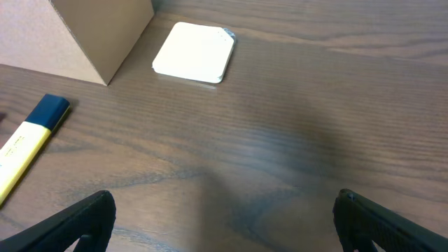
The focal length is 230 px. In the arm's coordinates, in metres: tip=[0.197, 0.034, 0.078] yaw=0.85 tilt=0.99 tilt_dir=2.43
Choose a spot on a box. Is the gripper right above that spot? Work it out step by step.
Box: at (68, 38)
Spot straight below the gripper: (224, 235)
Offset right in the image ≈ -0.135 m
Offset up in the image ≈ 0.144 m
Image right, in the arm's axes = (cos(yaw), sin(yaw)) = (cos(0.85), sin(0.85)) = (0.660, 0.751)
Image up, in the arm's axes = (-sin(yaw), cos(yaw)) = (-0.751, 0.660)
Move = offset right · image right + offset up · image up = -0.135 · (0.660, 0.751) + 0.144 · (-0.751, 0.660) = (-0.197, -0.006) m
Goal = tip + move = (0.197, 0.034) + (-0.197, -0.006) = (0.000, 0.028) m
Distance to move = √((-0.197)² + (-0.006)²) = 0.197 m
Lined up (within 0.02 m)? 0.197 ≥ 0.02, so no
